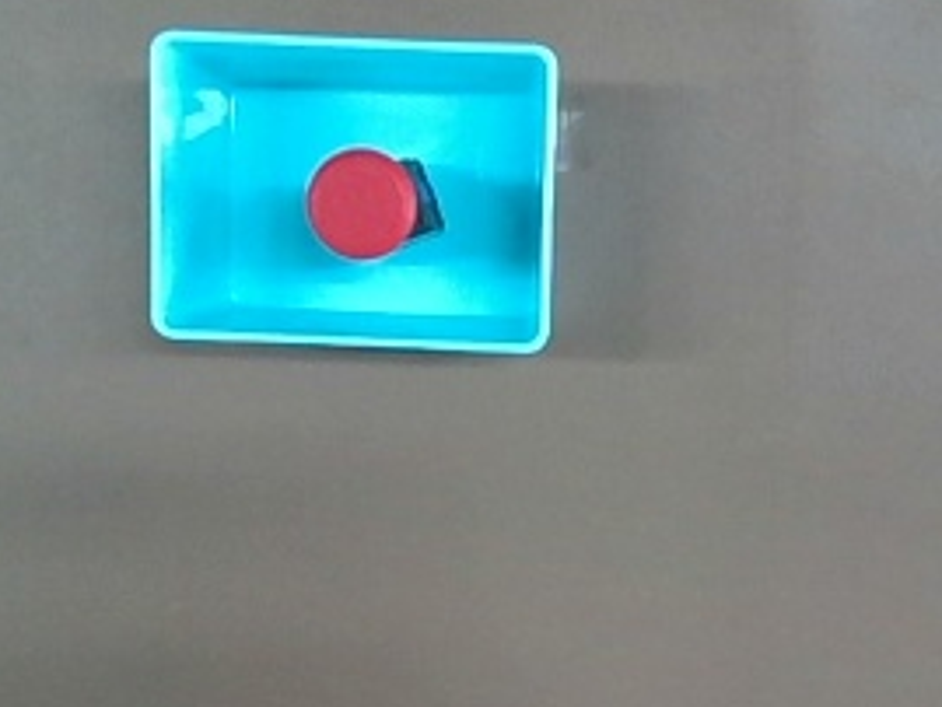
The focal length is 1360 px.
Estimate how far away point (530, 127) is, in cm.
54.6
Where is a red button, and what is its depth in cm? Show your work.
Pixel: (362, 204)
Endpoints: (309, 203), (418, 203)
Size in the image = 418 - 309 = 109 px
Real size ≈ 3.8 cm
Depth = focal length × real size / size in the image = 1360 × 3.8 / 109 = 47.4 cm
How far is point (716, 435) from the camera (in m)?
0.56
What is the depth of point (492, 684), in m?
0.58
